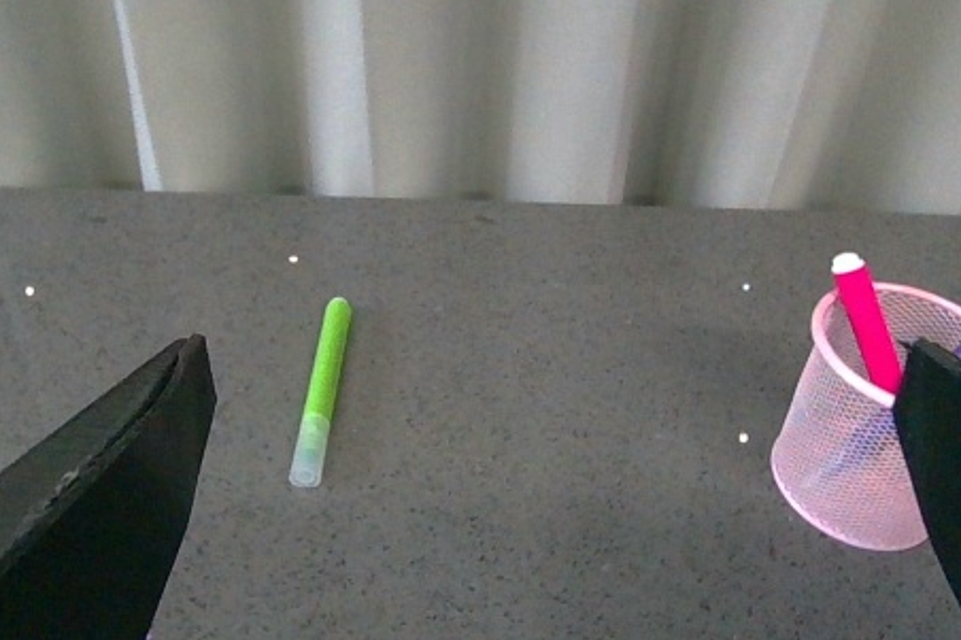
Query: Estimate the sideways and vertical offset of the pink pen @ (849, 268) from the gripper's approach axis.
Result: Move 152 mm to the right and 136 mm down.
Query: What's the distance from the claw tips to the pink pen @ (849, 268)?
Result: The gap is 297 mm.
